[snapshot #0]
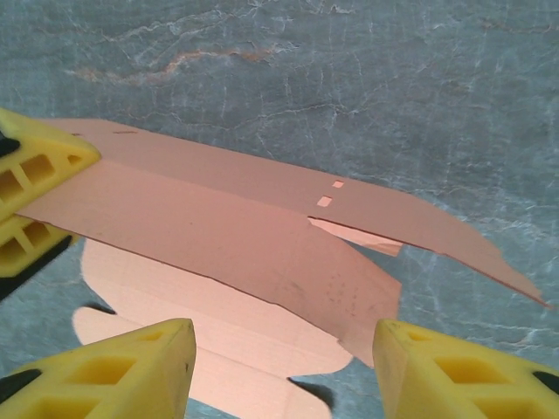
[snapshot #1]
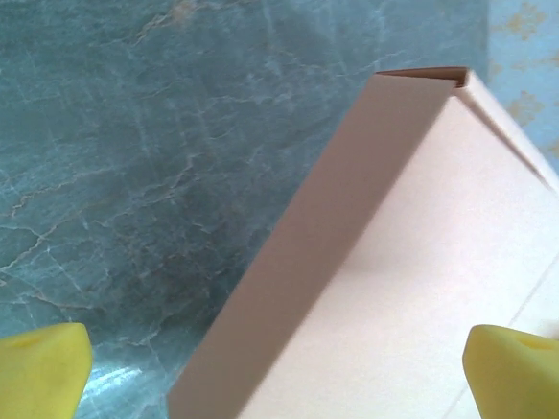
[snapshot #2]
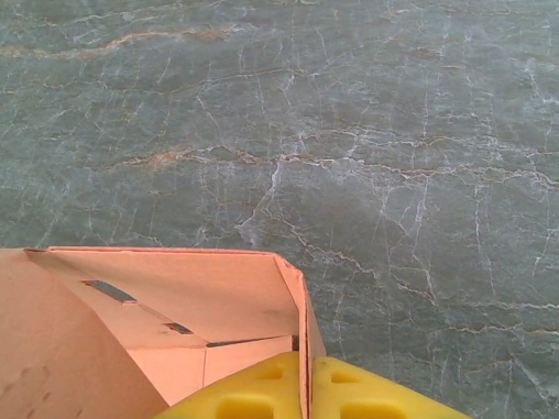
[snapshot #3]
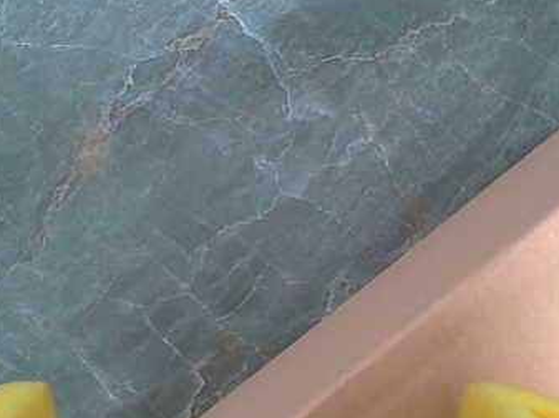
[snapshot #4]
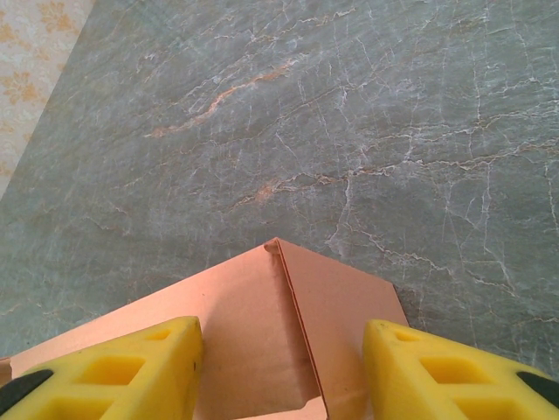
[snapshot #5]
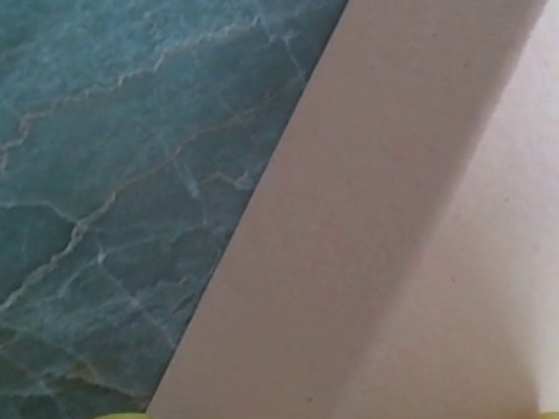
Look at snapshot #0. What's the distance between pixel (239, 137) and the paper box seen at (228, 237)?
13.6 cm
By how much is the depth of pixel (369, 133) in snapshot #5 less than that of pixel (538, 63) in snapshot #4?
7.3 cm
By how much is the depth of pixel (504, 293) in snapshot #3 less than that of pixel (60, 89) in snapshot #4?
46.0 cm
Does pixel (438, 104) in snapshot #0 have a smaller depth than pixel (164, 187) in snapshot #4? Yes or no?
yes
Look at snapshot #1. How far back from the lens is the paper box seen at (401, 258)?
11.6 cm
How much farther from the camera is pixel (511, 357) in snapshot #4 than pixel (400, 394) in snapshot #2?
6.3 cm
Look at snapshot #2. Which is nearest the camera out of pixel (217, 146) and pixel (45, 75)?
pixel (217, 146)
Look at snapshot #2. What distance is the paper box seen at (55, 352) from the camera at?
7.3 cm
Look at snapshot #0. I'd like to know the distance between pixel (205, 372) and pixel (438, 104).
24.2 cm
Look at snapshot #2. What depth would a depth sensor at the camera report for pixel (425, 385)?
14.7 cm
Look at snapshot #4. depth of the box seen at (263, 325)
8.8 cm
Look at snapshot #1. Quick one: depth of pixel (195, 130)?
19.2 cm
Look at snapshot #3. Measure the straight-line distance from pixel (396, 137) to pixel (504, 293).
11.1 cm
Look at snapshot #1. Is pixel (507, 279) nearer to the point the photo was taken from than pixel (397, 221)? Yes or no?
no
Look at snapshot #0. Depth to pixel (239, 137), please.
24.2 cm
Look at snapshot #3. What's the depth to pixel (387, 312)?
11.1 cm
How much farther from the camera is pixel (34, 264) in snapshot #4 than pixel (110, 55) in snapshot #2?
12.4 cm
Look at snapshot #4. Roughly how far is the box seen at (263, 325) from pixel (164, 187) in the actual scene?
24.1 cm
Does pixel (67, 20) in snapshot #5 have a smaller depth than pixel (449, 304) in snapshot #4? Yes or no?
yes
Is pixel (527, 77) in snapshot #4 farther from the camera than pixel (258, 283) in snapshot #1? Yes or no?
yes
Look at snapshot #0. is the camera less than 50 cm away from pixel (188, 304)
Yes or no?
yes
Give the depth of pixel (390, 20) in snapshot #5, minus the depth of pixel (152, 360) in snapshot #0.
2.7 cm
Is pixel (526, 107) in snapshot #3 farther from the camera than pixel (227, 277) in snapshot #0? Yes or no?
yes
